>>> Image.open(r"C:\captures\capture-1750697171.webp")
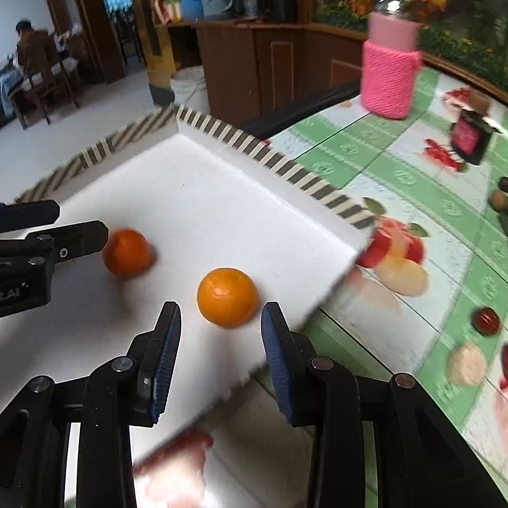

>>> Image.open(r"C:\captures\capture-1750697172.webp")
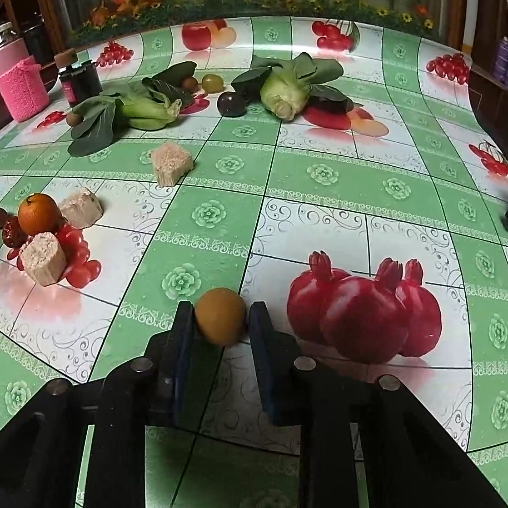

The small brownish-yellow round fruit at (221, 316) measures 0.8 inches across.
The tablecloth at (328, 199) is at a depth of 6.7 inches.
